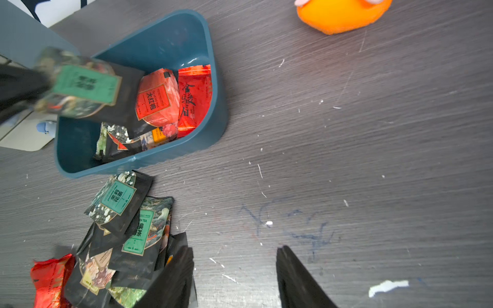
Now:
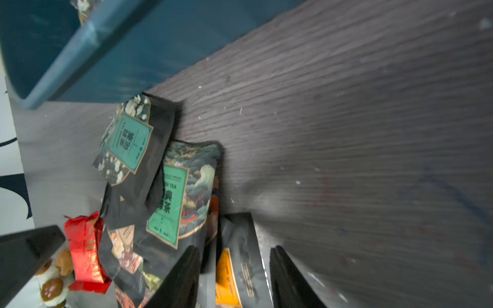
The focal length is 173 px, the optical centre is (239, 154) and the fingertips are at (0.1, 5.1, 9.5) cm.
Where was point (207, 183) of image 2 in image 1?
[164, 217]
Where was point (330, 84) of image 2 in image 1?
[219, 174]
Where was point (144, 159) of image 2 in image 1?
[128, 207]
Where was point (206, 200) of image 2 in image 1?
[162, 226]
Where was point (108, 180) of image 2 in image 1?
[96, 221]
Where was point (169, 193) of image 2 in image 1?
[142, 225]
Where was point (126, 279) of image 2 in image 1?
[90, 303]
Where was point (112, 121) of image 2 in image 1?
[105, 184]
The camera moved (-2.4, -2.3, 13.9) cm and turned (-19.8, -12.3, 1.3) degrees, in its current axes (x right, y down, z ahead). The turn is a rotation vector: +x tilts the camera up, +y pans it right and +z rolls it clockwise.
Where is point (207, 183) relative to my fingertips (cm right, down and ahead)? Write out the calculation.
Same point in image 1: (164, 217)
Lens distortion: small, but non-square pixels can throw off triangulation
Depth by eye ≈ 11.1 cm
Right of the camera ≈ -2.0 cm
Down from the camera ≈ 1.7 cm
Offset = (right, down, depth) - fingertips = (-2.0, 1.7, 11.1) - (0.1, 5.1, 9.5) = (-2.1, -3.4, 1.6) cm
Is that point where the fingertips would close? no
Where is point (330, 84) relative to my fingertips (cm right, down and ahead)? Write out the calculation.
Same point in image 1: (219, 174)
Lens distortion: small
Without the rotation = (219, 174) rotated by (19.8, 12.3, -1.3) degrees = (256, 113)
Shift in x = 256 - 330 = -74 px
Pixels from centre = 256 - 239 = 17 px
Depth = (focal length × move right - pixels from centre × move ahead) / shift = (173 × (-2.4) - 17 × 13.9) / (-74) = (-415.2 - 236.3) / (-74) = -651.5 / (-74) = 8.8 cm
Right of the camera ≈ 4.7 cm
Down from the camera ≈ -3.4 cm
Offset = (right, down, depth) - fingertips = (4.7, -3.4, 8.8) - (0.1, 5.1, 9.5) = (4.6, -8.5, -0.7) cm
Is that point where the fingertips would close? no
